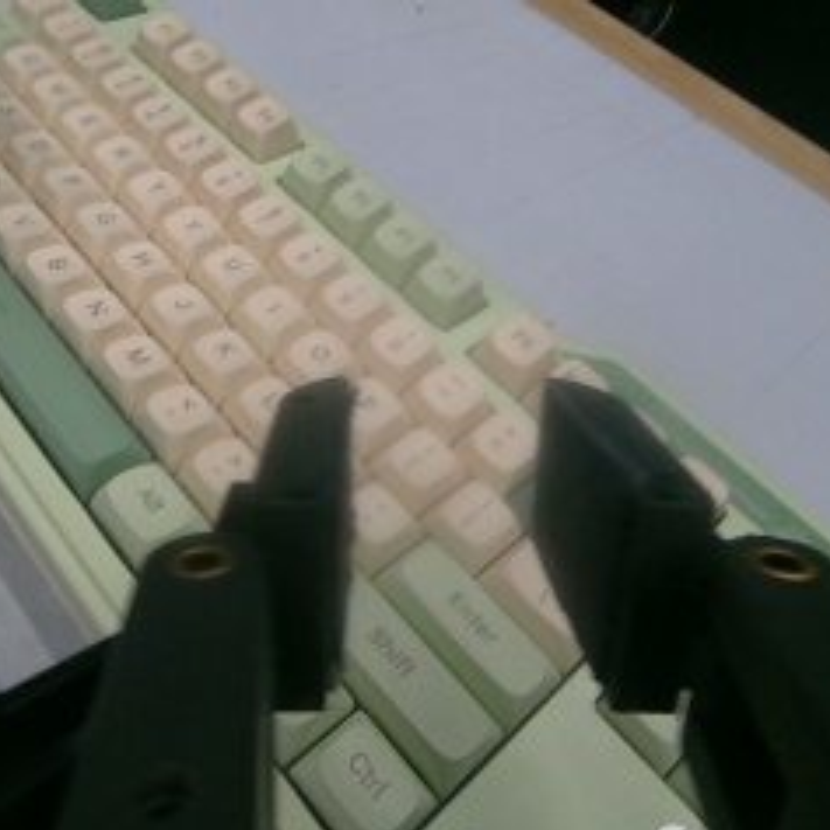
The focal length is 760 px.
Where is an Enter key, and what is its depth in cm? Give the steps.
Location: (467, 607)
Edges: (405, 557), (533, 701)
Size in pixels = √((533 − 405)² + (701 − 557)²) = 193 px
Physical size ≈ 3.9 cm
Depth = focal length × physical size / size in pixels = 760 × 3.9 / 193 = 15.4 cm
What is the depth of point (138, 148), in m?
0.229
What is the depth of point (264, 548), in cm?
7.5
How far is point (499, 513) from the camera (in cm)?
17.5
